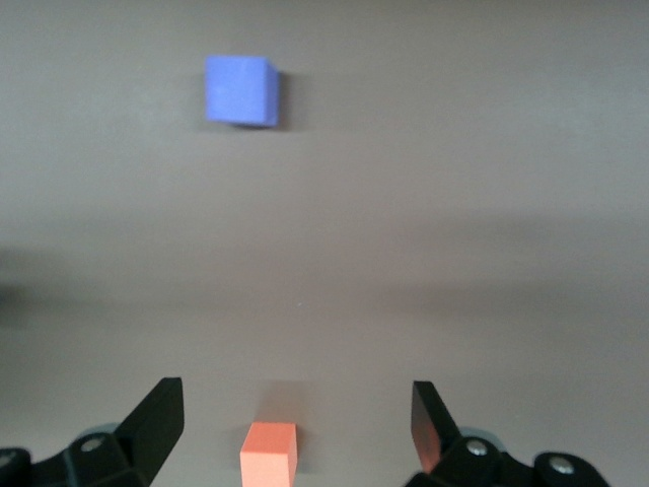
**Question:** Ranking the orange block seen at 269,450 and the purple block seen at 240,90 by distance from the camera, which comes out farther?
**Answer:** the orange block

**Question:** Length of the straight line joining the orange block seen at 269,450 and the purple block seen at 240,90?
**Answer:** approximately 43 centimeters

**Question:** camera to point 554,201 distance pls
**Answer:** approximately 44 centimeters

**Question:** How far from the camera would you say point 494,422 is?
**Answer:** approximately 52 centimeters

